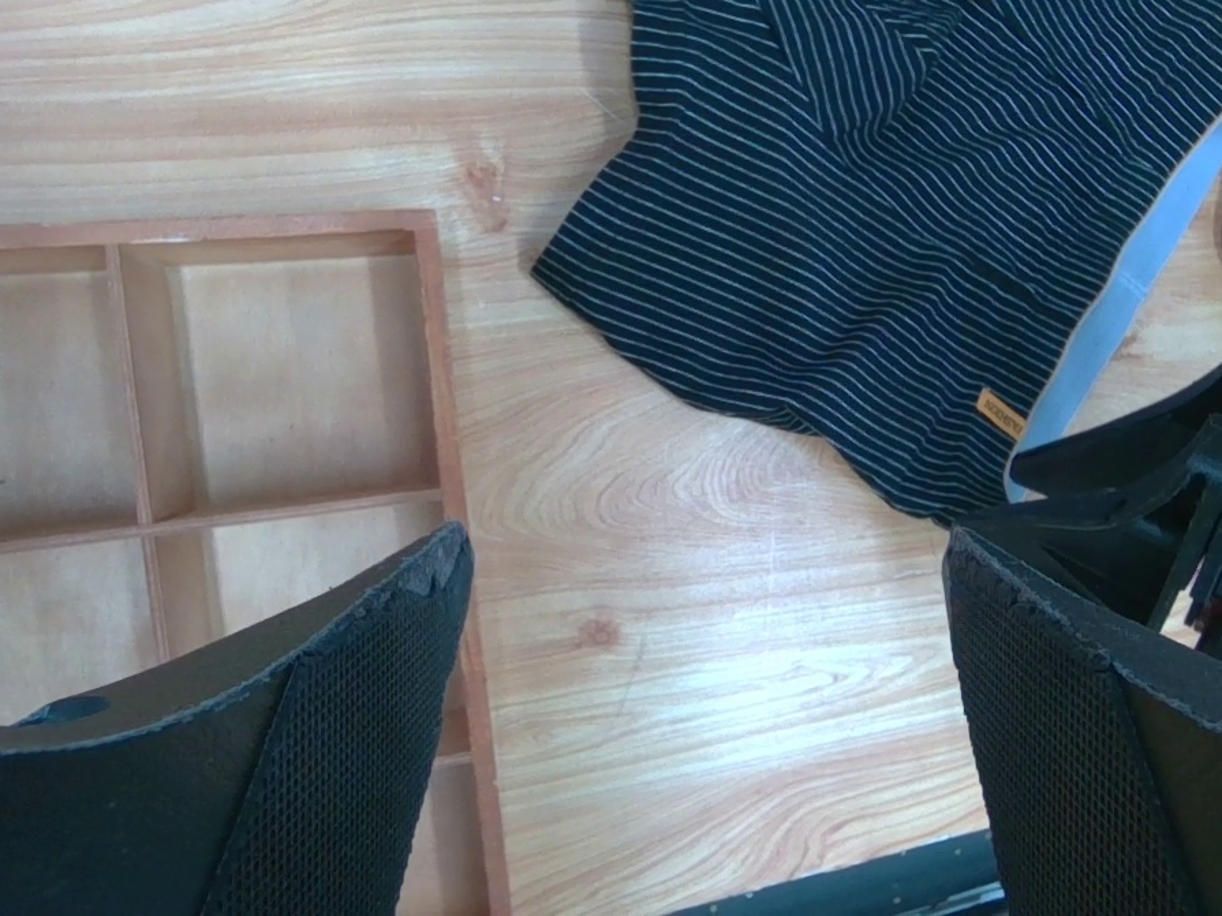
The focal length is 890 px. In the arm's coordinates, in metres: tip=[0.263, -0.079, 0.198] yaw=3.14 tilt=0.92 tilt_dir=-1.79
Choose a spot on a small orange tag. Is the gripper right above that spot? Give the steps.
Small orange tag: at (991, 406)
Where the gripper would land: (573, 488)
Error right in the image ≈ 0.173 m
Error up in the image ≈ 0.034 m
Image right, in the arm's axes = (cos(yaw), sin(yaw)) = (cos(3.14), sin(3.14)) = (-1.000, 0.002)
Image up, in the arm's axes = (-sin(yaw), cos(yaw)) = (-0.002, -1.000)
Move = error right * image right + error up * image up = 0.173 * (-1.000, 0.002) + 0.034 * (-0.002, -1.000) = (-0.173, -0.034) m
Goal = tip + move = (0.263, -0.079) + (-0.173, -0.034) = (0.090, -0.113) m
Length of the move = sqrt((-0.173)^2 + (-0.034)^2) = 0.176 m
Lined up (within 0.02 m)? 0.176 >= 0.02, so no
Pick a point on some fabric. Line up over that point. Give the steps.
Fabric: at (931, 98)
Where the gripper would land: (573, 488)
Error right in the image ≈ 0.143 m
Error up in the image ≈ 0.159 m
Image right, in the arm's axes = (cos(yaw), sin(yaw)) = (cos(3.14), sin(3.14)) = (-1.000, 0.002)
Image up, in the arm's axes = (-sin(yaw), cos(yaw)) = (-0.002, -1.000)
Move = error right * image right + error up * image up = 0.143 * (-1.000, 0.002) + 0.159 * (-0.002, -1.000) = (-0.143, -0.159) m
Goal = tip + move = (0.263, -0.079) + (-0.143, -0.159) = (0.120, -0.238) m
Length of the move = sqrt((-0.143)^2 + (-0.159)^2) = 0.214 m
Lined up before moving (within 0.02 m)? 0.214 >= 0.02, so no
